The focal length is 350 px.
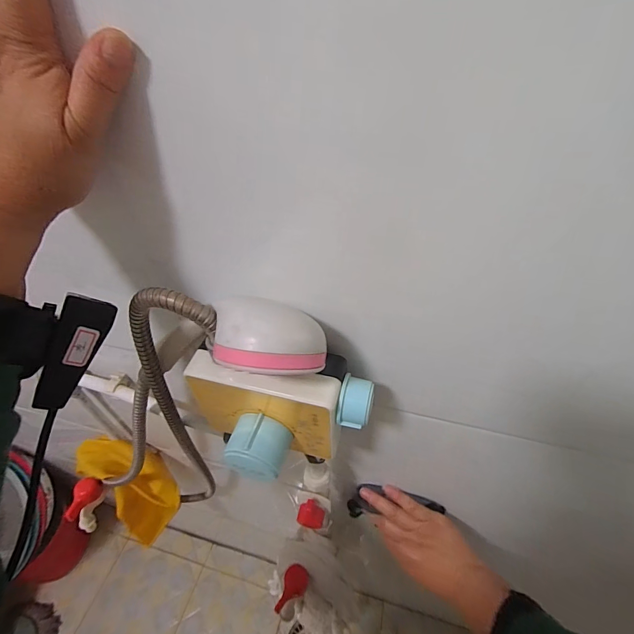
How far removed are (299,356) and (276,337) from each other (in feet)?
0.068

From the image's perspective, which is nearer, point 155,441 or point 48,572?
point 155,441

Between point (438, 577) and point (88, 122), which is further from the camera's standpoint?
point (438, 577)

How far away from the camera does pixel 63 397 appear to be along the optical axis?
0.217 m

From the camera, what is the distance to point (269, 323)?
0.752 ft

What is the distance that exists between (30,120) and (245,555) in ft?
4.359

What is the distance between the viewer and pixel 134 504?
0.562 meters

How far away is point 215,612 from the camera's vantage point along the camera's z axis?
1052 mm

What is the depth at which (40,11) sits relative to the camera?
6.28 inches

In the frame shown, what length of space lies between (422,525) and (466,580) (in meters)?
0.067

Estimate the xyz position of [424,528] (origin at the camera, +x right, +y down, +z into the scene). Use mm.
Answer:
(130, 257, 427)

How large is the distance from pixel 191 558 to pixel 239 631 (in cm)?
24.6

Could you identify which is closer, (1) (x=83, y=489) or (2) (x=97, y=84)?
(2) (x=97, y=84)

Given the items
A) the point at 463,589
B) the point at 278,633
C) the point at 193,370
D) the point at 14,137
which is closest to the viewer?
the point at 14,137

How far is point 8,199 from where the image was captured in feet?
0.572

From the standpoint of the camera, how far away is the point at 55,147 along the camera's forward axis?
0.571 feet

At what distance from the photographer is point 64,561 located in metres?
1.087

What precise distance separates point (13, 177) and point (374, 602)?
1306 mm

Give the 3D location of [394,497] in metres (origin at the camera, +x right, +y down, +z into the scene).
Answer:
(0.097, 0.228, 0.446)

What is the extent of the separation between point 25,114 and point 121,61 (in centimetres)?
5.2

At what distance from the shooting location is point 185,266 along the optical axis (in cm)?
26.3

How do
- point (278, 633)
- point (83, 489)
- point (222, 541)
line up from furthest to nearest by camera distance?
point (222, 541) → point (278, 633) → point (83, 489)

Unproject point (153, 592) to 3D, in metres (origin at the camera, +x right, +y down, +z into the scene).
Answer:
(-0.493, 0.830, 1.061)
